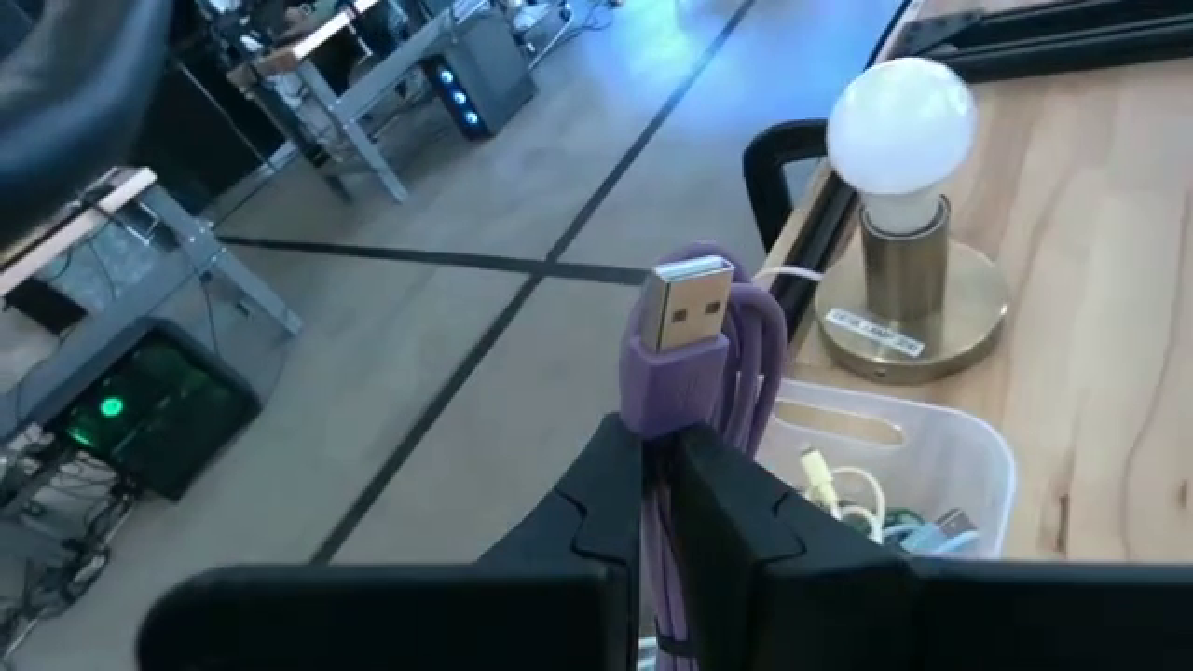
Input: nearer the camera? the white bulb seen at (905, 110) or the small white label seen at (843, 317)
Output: The white bulb.
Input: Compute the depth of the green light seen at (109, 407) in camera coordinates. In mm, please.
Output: The depth is 2134 mm.
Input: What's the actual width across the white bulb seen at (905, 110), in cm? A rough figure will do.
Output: Roughly 6 cm.
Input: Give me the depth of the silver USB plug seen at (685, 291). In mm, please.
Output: 87 mm from the camera.
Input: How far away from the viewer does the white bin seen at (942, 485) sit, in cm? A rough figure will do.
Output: Estimated at 27 cm.
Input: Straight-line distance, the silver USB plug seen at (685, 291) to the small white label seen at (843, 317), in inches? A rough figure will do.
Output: 11 in
